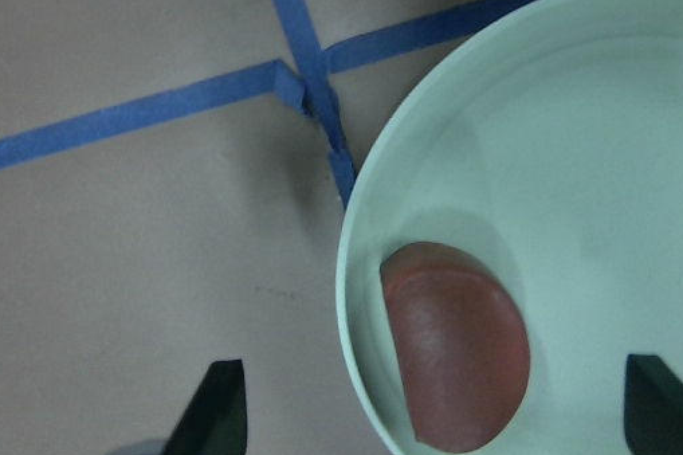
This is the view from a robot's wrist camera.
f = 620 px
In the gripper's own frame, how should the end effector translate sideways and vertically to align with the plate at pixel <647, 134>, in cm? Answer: 7.5 centimeters to the right; 5.7 centimeters up
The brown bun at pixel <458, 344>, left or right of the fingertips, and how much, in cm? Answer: 1.0 centimeters to the right
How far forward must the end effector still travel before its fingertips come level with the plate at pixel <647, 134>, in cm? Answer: about 5.4 centimeters
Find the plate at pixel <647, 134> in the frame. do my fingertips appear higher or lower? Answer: lower
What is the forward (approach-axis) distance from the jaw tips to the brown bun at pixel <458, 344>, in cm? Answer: about 2.1 centimeters
